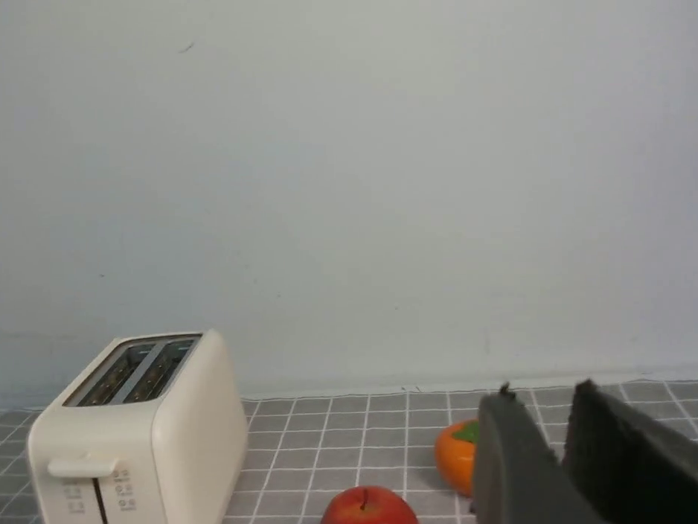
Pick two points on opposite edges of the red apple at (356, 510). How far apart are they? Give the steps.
Actual size ≈ 6.7 cm
Endpoints: (325, 510), (413, 510)
Size in the image = 413 - 325 = 88 px
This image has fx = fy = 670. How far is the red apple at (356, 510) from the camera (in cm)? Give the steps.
Distance = focal length × actual size / size in the image = 670 × 6.7 / 88 = 51.0 cm
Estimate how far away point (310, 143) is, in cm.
74.1
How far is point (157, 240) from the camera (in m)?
0.821
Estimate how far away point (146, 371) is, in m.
0.602
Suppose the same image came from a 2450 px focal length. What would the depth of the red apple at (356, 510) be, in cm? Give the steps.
Distance = focal length × actual size / size in the image = 2450 × 6.7 / 88 = 186.5 cm
